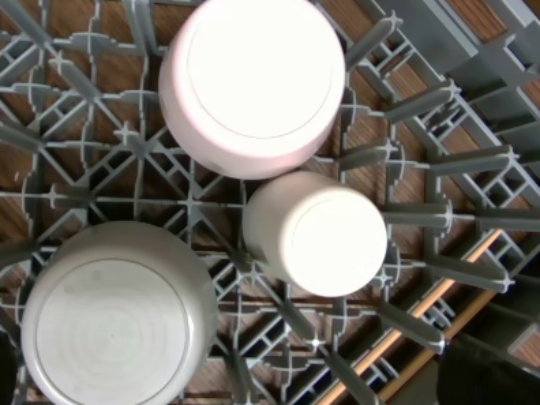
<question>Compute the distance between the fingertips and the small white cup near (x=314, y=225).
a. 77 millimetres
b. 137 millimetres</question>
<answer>b.</answer>
